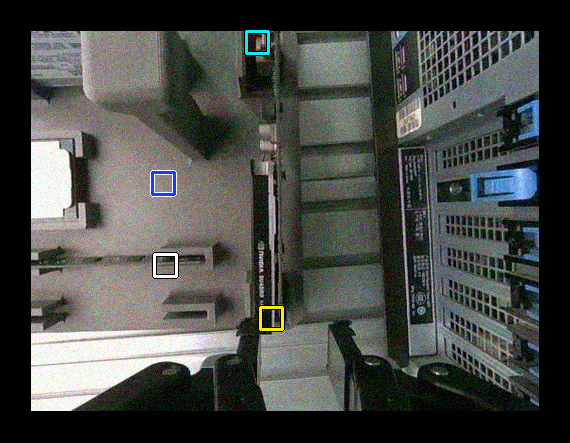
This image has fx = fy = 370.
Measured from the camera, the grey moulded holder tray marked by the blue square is twenty-five centimetres away.
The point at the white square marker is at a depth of twenty-three centimetres.
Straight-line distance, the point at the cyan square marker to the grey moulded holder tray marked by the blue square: eleven centimetres.
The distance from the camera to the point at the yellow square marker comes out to nineteen centimetres.
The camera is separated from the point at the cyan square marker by nineteen centimetres.
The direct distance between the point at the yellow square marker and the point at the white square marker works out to eight centimetres.
